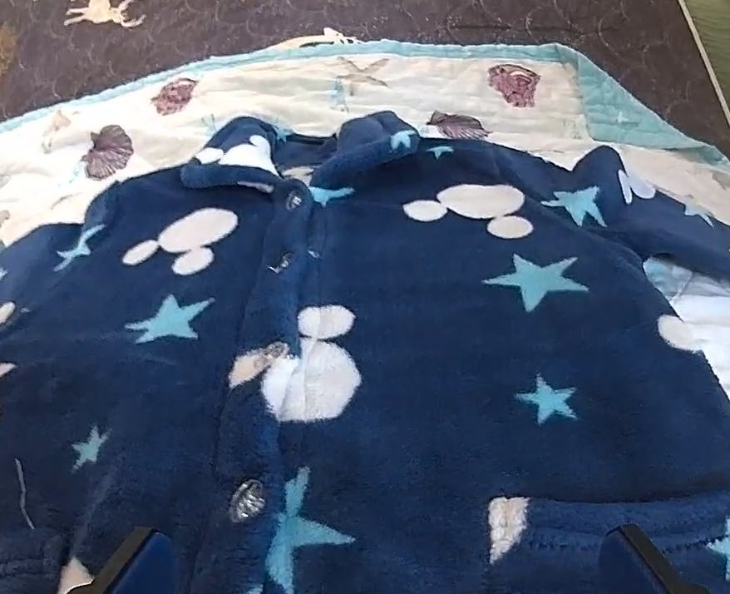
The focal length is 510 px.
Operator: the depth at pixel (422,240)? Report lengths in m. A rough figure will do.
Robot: 0.31 meters
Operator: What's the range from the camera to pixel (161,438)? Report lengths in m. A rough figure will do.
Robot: 0.19 meters
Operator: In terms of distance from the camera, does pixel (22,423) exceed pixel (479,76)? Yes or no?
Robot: no
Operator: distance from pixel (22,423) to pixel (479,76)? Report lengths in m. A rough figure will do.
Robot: 0.81 meters
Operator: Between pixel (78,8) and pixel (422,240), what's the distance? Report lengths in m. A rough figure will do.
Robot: 1.17 meters
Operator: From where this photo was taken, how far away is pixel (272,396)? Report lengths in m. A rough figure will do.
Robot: 0.20 meters
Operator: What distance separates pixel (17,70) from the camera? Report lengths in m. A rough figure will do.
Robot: 0.92 meters
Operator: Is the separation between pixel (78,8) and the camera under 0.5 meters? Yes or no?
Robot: no
